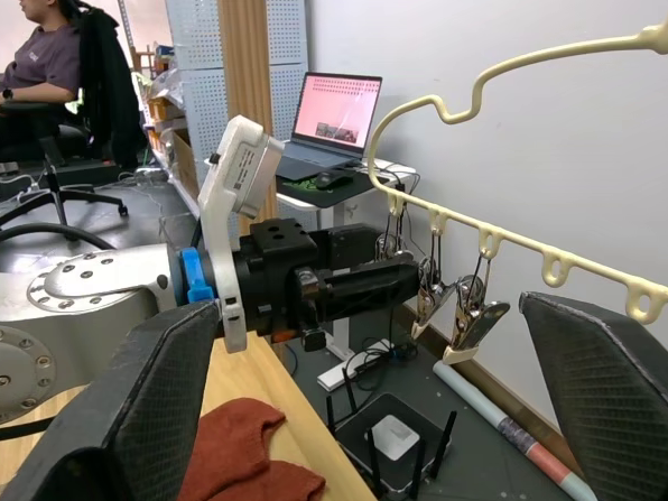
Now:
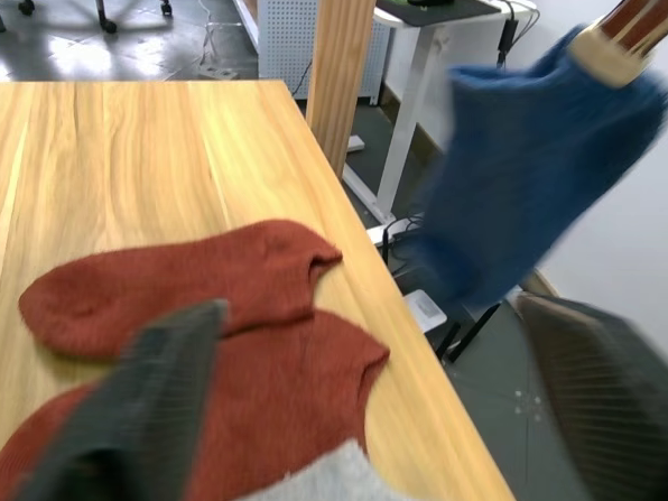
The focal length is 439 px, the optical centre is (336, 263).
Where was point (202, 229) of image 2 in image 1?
hidden
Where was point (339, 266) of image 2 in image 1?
[284, 424]
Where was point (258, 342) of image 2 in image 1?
[232, 495]
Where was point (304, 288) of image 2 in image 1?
[260, 448]
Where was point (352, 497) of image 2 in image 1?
out of view
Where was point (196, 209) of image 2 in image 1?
hidden
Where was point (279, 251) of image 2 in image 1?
[240, 424]
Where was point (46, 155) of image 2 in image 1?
hidden
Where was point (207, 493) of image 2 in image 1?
out of view
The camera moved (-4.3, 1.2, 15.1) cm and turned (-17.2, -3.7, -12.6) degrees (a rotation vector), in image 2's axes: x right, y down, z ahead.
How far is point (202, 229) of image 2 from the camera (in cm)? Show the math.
Same point in image 1: hidden, so can't triangulate
Depth by eye ≈ 31.7 cm
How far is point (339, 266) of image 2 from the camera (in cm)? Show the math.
Same point in image 1: (284, 424)
Lens distortion: small
Without the rotation = (284, 424) rotated by (17.2, 3.7, 12.6) degrees = (297, 275)
Parallax in x = 297 - 339 = -42 px
Pixels from centre = 297 - 336 = -39 px
Depth = (focal length * move right - pixels from centre * move ahead) / parallax = (439 * (-4.3) - (-39) * 15.1) / (-42) = (-1887.7 - (-588.9)) / (-42) = -1298.8 / (-42) = 30.9 cm
